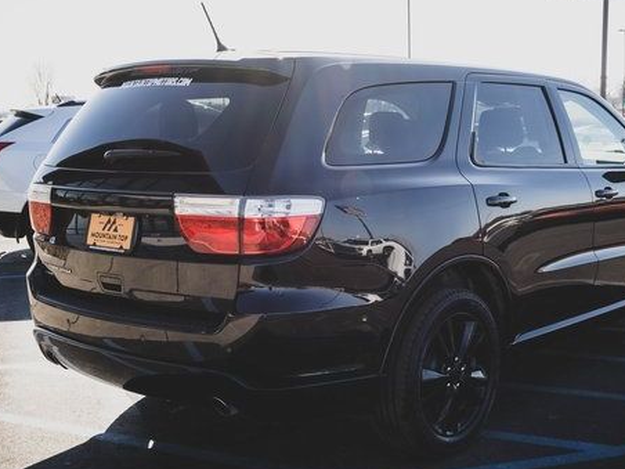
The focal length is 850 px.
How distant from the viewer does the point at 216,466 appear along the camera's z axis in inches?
146

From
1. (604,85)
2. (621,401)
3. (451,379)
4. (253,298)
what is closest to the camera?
(253,298)

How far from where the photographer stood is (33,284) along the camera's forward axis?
12.6 feet

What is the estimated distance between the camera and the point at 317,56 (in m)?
3.40

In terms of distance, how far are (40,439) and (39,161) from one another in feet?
16.6

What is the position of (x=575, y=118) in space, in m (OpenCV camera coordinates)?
(1.48, -0.65, 4.72)

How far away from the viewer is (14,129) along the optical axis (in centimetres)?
872

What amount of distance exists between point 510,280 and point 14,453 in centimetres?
241

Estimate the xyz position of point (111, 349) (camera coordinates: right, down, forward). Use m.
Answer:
(-0.78, 0.45, 3.34)

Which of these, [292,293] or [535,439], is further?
[535,439]

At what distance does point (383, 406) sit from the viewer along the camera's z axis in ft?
11.2

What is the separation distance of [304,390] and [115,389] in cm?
204

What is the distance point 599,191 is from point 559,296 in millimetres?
692

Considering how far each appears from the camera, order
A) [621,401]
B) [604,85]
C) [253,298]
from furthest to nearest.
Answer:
[604,85] → [621,401] → [253,298]

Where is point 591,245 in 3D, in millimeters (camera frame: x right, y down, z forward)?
(1517, 60, 4592)

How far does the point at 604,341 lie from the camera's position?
18.8ft

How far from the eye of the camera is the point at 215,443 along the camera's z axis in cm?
398

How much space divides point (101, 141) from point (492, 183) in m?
1.74

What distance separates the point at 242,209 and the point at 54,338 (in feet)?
3.85

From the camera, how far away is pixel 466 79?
402 centimetres

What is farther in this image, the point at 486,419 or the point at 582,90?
the point at 582,90

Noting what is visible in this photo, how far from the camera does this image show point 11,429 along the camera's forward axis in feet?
13.8
